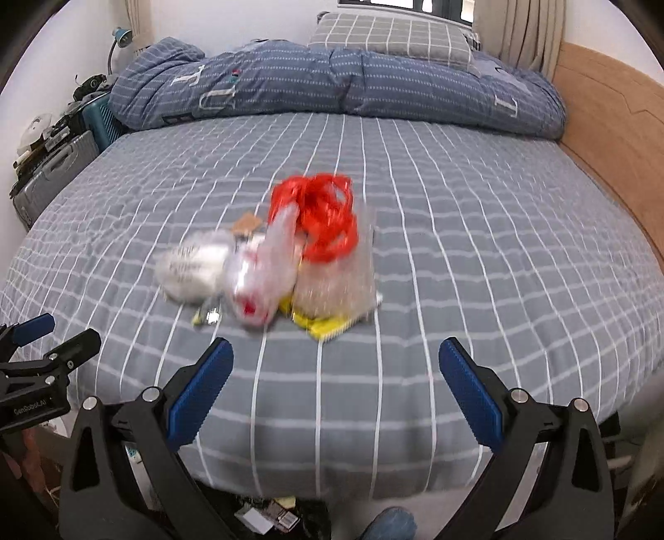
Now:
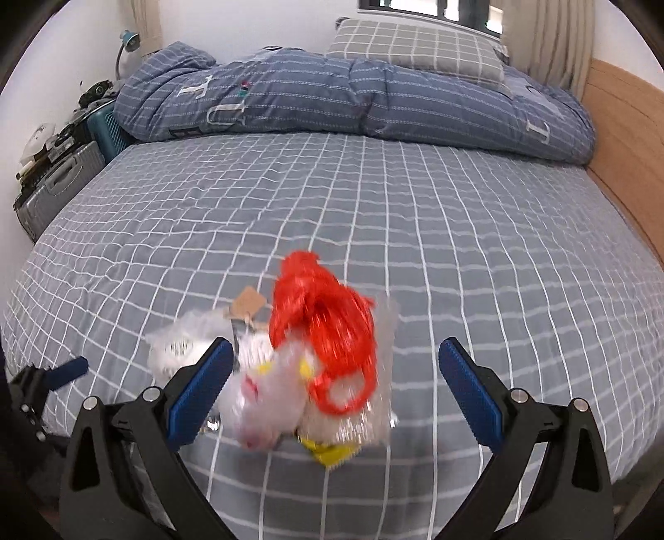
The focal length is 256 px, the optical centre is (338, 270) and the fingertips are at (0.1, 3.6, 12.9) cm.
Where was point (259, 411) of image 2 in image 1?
[258, 273]
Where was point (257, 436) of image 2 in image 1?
[255, 295]
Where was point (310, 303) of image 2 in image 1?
[302, 194]
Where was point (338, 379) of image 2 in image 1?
[326, 245]
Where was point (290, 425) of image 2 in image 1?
[285, 286]
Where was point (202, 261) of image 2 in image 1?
[204, 203]
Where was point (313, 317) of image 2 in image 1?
[304, 210]
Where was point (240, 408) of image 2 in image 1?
[241, 275]
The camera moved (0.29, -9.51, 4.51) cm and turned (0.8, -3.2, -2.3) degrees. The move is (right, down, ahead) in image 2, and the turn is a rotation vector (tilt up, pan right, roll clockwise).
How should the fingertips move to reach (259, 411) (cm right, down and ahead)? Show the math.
In image 1: (258, 273)
Lens distortion: too large to triangulate
Estimated depth ≈ 14.7 cm
Right of the camera ≈ -5.3 cm
Down from the camera ≈ 9.4 cm
Offset = (right, down, depth) − fingertips = (-5.3, 9.4, 14.7) − (0.1, 3.6, 12.9) = (-5.4, 5.8, 1.8) cm
Between the fingers? no
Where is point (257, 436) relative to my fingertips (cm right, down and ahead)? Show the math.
In image 1: (255, 295)
Lens distortion: too large to triangulate
Estimated depth ≈ 14.3 cm
Right of the camera ≈ -5.6 cm
Down from the camera ≈ 11.5 cm
Offset = (right, down, depth) − fingertips = (-5.6, 11.5, 14.3) − (0.1, 3.6, 12.9) = (-5.7, 7.9, 1.4) cm
Between the fingers? no
